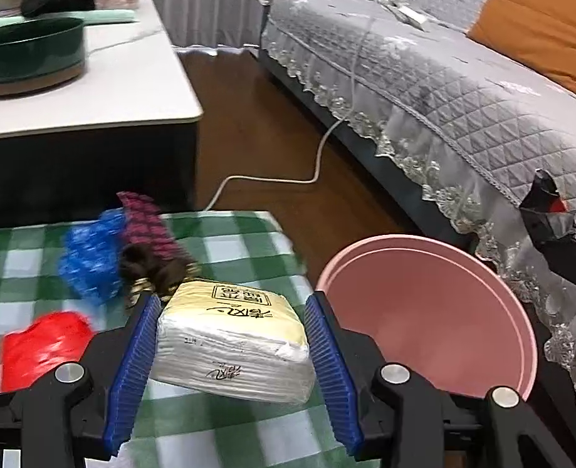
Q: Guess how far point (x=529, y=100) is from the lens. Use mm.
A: 570
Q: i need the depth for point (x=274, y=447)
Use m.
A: 0.207
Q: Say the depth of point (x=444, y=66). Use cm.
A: 68.2
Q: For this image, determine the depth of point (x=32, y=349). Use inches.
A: 7.5
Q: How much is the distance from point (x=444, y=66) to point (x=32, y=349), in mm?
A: 795
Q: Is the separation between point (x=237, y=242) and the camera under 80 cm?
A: yes
